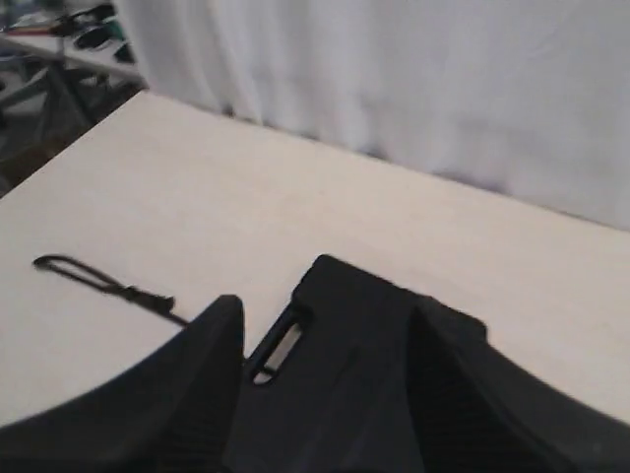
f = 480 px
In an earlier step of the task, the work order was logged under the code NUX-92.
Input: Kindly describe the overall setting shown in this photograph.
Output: The photograph shows a pale, light-coloured tabletop with a dark, flat item lying on it. A white, curtain-like sheet hangs behind the table, and blurred dark objects appear at the upper left. The image as a whole is somewhat out of focus.
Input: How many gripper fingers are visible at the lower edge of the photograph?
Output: There are two gripper fingers visible.
Input: In which direction and by how much should the end effector translate sideways to align with the spot @ <364, 345>?
Output: Estimate: 5.6 centimeters right.
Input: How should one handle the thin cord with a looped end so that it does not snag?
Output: Lift it gently, keeping it clear.
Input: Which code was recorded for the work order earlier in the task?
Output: NUX-92
Input: how far ahead along the gripper direction is the spot @ <364, 345>
Output: Estimated 32.9 centimeters.
